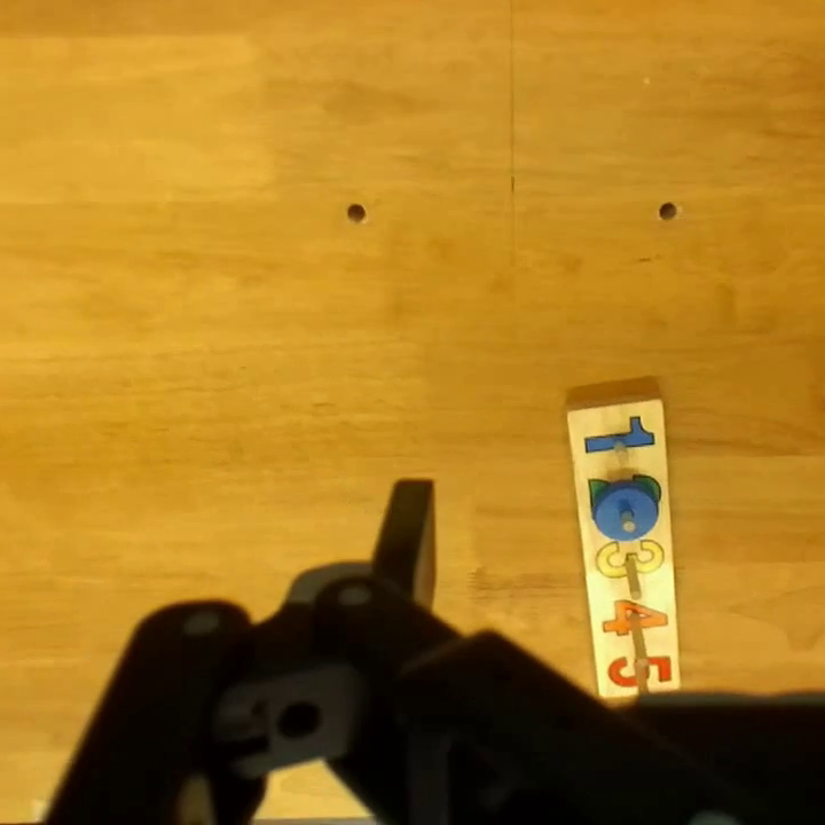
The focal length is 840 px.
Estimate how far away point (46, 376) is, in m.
0.470
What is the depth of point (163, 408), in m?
0.477
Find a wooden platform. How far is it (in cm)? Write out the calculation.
Pixel: (590, 540)
Edge pixels: (582, 545), (671, 535)
Span in pixels = sqrt((671 - 582)**2 + (545 - 535)**2) = 90 px
True span ~ 5.4 cm
Distance = focal length * true span / span in pixels = 840 * 5.4 / 90 = 50.4 cm
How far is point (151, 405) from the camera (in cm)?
47.5
